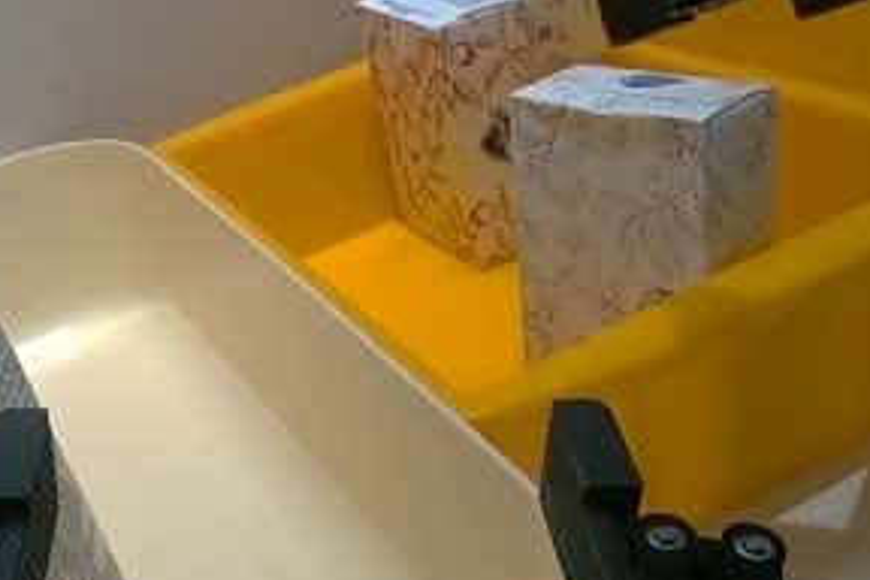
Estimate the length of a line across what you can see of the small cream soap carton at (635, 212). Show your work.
Actual size ≈ 6.8 cm
Edges: (518, 212), (771, 212)
Apparent size = 771 − 518 = 253 px
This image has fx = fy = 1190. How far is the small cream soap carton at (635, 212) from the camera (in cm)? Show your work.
Distance from the camera = focal length × actual size / apparent size = 1190 × 6.8 / 253 = 32.0 cm
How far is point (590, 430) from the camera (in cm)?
17.0
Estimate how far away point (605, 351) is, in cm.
26.9
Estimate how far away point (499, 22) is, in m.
0.416
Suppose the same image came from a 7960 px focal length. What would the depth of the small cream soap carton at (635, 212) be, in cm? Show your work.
Distance from the camera = focal length × actual size / apparent size = 7960 × 6.8 / 253 = 213.9 cm
